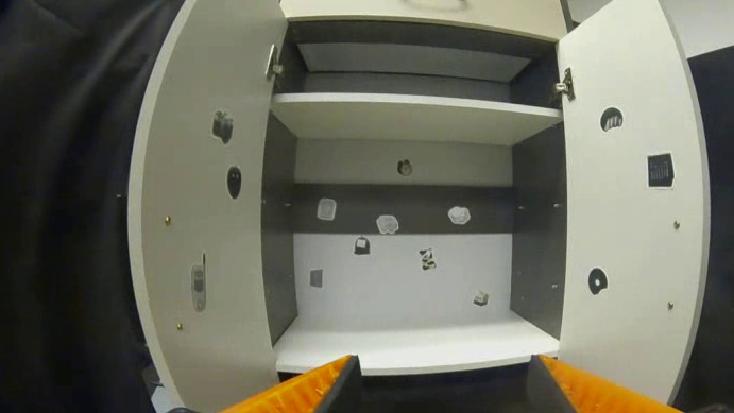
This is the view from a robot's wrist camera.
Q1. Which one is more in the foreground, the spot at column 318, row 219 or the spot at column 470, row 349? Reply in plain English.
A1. Of the spot at column 318, row 219 and the spot at column 470, row 349, nearest the camera position is the spot at column 470, row 349.

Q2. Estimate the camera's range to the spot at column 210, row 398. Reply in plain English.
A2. In camera coordinates, the spot at column 210, row 398 has a depth of 25.3 cm.

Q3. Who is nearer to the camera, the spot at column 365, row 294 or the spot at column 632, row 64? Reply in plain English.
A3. Comparing how far the spot at column 365, row 294 and the spot at column 632, row 64 are from the camera, the nearer is the spot at column 632, row 64.

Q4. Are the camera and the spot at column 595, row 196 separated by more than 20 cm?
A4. Yes

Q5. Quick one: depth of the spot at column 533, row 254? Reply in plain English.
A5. Relative to the camera, the spot at column 533, row 254 sits at a depth of 58.8 cm.

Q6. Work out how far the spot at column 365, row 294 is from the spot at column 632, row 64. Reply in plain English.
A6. The distance of the spot at column 365, row 294 from the spot at column 632, row 64 is about 67.6 cm.

